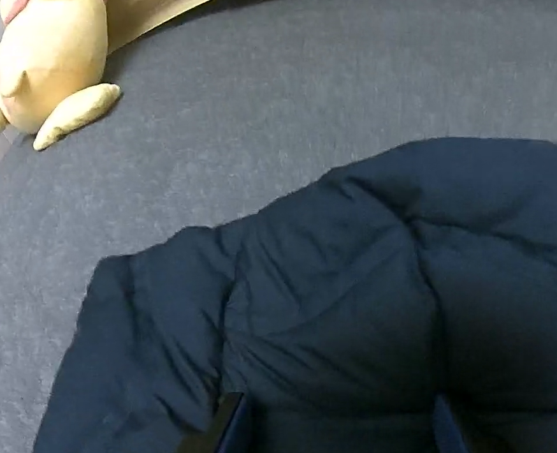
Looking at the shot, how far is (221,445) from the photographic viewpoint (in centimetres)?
8.1

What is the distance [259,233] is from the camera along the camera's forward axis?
0.157 metres

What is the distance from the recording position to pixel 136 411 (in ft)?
0.395

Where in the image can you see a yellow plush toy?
(52, 9)

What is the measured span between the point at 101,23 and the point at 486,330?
1.528 feet

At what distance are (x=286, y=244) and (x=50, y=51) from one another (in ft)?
1.105

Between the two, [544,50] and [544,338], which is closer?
[544,338]

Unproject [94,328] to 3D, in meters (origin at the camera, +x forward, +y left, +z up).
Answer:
(0.153, 0.081, -0.040)

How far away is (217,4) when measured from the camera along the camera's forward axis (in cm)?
52.0

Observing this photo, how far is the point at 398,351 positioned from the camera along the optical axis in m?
0.108

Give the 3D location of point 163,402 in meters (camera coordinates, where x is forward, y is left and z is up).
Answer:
(0.121, 0.041, -0.058)

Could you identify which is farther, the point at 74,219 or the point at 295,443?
the point at 74,219

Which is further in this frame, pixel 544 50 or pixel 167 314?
pixel 544 50

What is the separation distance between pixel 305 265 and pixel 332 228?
0.055 ft

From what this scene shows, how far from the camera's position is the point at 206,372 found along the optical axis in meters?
0.127

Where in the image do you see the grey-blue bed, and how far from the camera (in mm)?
[339,73], 294 mm

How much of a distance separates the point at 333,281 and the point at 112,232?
0.169 metres

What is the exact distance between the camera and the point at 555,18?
0.316 meters

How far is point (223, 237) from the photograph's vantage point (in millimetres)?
165
